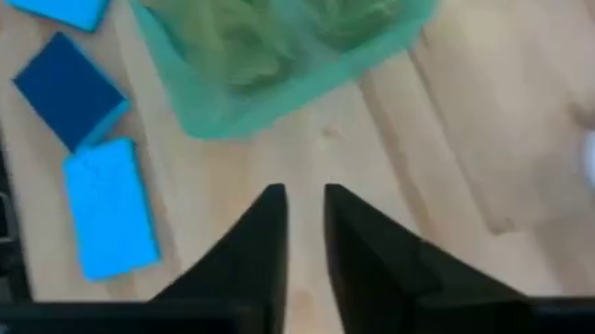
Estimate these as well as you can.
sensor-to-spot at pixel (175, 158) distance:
36.7 centimeters
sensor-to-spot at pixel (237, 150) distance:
35.7 centimeters
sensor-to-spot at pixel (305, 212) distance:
34.2 centimeters
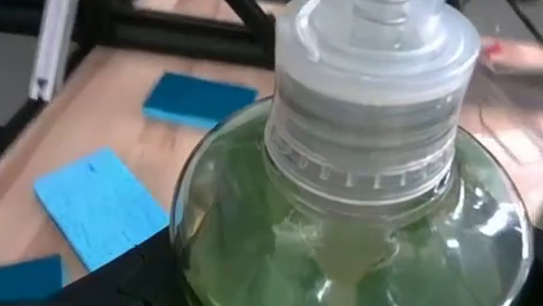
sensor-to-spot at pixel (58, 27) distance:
45.0 centimeters
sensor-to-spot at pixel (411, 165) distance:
6.1 centimeters
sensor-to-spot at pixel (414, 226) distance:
6.4 centimeters
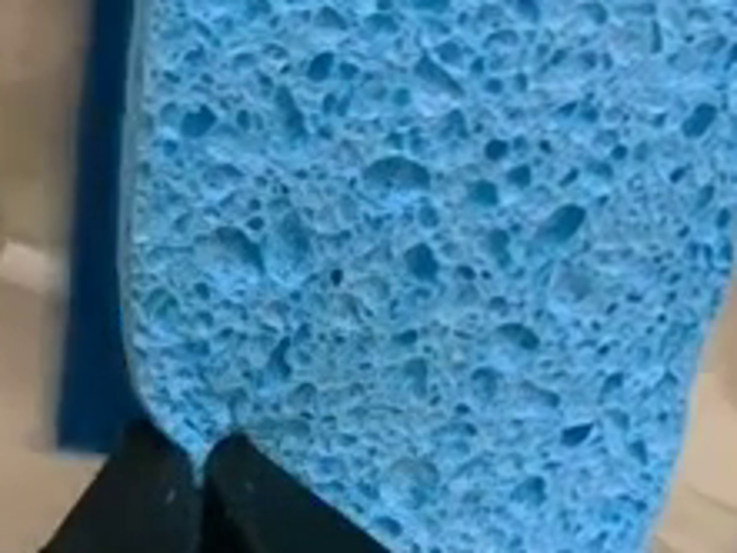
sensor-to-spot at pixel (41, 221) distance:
16.1 centimeters
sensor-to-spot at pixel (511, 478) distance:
13.1 centimeters
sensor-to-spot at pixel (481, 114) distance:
12.3 centimeters
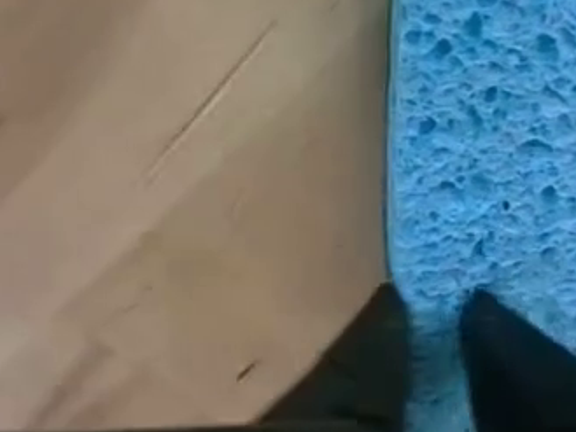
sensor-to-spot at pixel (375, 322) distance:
8.6 centimeters
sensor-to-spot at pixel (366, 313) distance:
9.0 centimeters
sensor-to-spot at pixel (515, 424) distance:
7.0 centimeters
